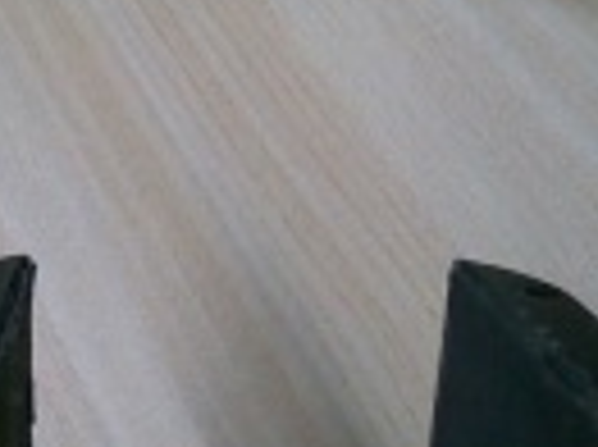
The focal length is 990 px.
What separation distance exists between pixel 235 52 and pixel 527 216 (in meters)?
0.054

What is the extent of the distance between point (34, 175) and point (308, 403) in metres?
0.060

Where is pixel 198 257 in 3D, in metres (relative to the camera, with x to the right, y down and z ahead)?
(-0.016, 0.005, 0.157)

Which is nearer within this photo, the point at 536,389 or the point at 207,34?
the point at 536,389

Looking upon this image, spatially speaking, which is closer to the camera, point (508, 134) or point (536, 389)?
point (536, 389)

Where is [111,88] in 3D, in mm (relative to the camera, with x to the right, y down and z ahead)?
(-32, -23, 169)

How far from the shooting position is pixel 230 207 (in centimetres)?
15.9

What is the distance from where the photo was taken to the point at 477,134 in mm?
159

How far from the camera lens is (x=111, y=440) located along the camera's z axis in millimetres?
148

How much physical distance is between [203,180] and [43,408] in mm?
45

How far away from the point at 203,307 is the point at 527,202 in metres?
0.051

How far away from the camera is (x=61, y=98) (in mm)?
169

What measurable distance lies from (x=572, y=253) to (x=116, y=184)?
0.233ft

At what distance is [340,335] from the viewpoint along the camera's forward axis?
0.150m

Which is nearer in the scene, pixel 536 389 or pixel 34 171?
pixel 536 389

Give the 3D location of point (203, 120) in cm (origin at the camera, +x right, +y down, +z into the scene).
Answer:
(-1.6, -1.7, 16.5)

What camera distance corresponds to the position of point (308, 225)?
0.157 metres

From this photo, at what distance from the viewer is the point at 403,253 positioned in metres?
0.154

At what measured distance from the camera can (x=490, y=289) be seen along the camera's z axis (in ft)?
0.311

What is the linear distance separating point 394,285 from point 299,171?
0.024 metres

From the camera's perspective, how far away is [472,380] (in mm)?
96
